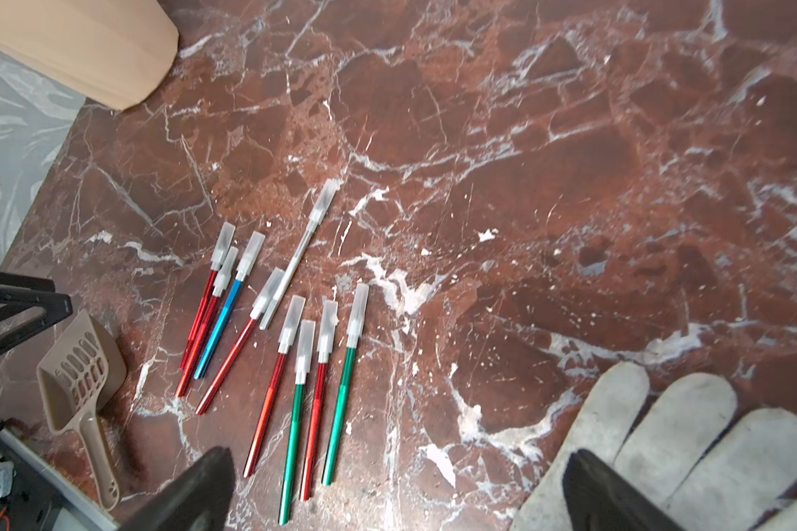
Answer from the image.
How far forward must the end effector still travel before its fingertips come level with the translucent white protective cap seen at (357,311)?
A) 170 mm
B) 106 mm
A
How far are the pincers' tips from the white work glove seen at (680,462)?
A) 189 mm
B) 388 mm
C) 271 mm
A
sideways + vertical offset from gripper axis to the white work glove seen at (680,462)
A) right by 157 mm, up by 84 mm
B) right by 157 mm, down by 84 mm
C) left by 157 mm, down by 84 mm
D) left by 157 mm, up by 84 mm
B
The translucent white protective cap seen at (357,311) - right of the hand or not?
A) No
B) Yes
A
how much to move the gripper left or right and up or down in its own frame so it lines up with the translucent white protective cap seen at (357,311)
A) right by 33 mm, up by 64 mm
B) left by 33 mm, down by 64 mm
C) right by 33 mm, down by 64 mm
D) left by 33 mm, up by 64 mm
B
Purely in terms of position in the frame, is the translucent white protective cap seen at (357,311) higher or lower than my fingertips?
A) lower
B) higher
B
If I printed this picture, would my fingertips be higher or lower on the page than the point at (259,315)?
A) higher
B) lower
B
